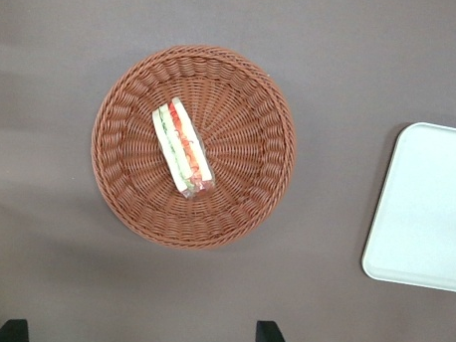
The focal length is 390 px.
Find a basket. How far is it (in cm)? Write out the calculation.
Pixel: (236, 107)
Edge pixels: (92, 147), (295, 147)
Apparent size = 295 - 92 = 203 px
True size ≈ 29.1 cm
Depth = focal length · true size / apparent size = 390 · 29.1 / 203 = 55.9 cm
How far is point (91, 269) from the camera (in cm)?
65.3
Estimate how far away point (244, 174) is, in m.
0.61
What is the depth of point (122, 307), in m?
0.67
